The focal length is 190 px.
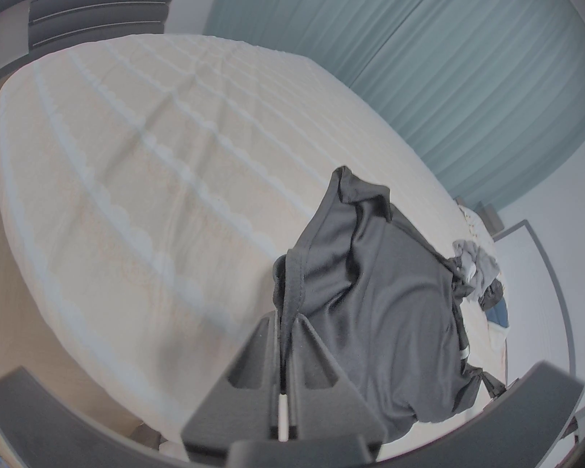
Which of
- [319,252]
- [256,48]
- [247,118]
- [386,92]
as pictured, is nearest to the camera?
[319,252]

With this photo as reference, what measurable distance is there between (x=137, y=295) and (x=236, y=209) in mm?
113

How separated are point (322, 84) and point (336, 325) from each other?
820mm

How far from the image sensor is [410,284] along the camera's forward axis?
0.903ft

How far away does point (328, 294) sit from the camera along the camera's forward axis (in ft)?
0.585

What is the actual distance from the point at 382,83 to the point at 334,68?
0.378 meters

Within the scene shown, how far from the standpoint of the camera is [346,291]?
19.2 centimetres

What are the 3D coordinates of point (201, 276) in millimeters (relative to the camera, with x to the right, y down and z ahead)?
(-70, 34, 135)

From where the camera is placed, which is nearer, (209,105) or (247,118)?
(209,105)

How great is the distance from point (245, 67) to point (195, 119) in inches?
11.77

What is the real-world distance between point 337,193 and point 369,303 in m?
0.157

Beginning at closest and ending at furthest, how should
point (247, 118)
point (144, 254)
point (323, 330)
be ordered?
point (144, 254) < point (323, 330) < point (247, 118)

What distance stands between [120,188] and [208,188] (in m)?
0.083

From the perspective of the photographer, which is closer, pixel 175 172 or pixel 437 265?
pixel 175 172

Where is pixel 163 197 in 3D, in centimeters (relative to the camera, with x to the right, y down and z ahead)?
(-11.4, -3.1, 14.1)

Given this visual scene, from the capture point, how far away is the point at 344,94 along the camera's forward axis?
28.97 inches

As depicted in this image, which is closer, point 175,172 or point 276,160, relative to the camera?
point 175,172

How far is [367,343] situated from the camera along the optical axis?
174 millimetres

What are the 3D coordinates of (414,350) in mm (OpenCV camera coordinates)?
(179, 171, 223)

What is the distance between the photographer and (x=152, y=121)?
158 mm

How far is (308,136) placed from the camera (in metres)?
0.315

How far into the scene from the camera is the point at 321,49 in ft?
3.356

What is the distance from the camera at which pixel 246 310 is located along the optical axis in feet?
0.463
